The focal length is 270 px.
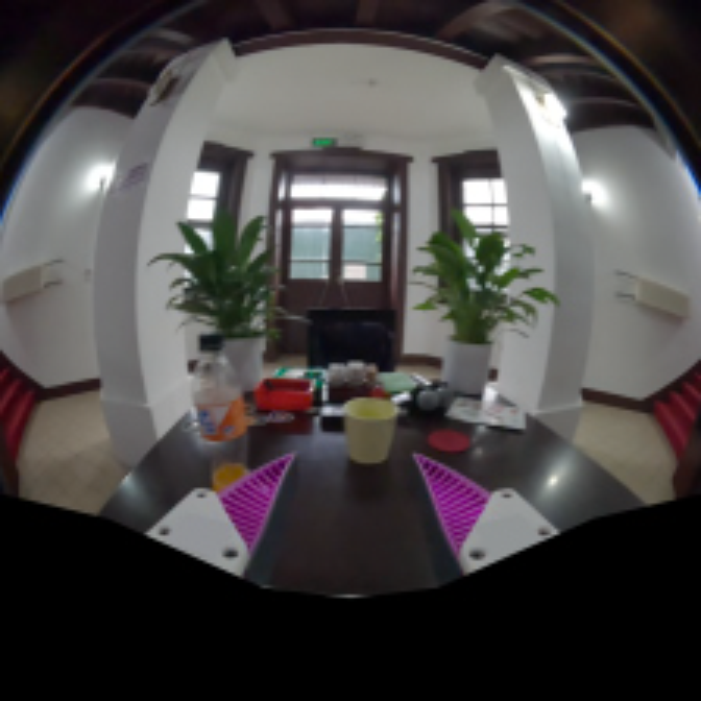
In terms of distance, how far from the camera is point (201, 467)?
0.385 m

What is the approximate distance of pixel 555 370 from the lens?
1155 millimetres

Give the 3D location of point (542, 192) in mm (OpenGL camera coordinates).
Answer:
(1045, 858, -1015)

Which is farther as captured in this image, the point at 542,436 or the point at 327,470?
the point at 542,436

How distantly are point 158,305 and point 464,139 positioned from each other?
3977mm

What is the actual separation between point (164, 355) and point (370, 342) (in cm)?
113.6

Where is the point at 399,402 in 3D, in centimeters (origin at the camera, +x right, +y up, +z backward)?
(11.3, -12.8, -64.7)

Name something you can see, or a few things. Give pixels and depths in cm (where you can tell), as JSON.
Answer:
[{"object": "pale yellow-green cup", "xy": [373, 433], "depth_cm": 42.8}, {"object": "dark counter", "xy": [345, 533], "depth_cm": 28.7}, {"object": "clear bottle", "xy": [220, 411]}]

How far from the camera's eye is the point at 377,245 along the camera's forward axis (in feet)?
12.284

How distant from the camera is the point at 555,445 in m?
0.447

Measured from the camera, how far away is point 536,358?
122.3cm

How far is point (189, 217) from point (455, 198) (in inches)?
145.01

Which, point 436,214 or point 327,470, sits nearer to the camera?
point 327,470

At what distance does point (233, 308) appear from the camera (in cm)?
69.9

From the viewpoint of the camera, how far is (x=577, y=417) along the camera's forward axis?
1189mm

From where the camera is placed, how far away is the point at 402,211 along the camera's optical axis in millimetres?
3243

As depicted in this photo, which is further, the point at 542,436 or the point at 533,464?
the point at 542,436

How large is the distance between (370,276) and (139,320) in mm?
3229
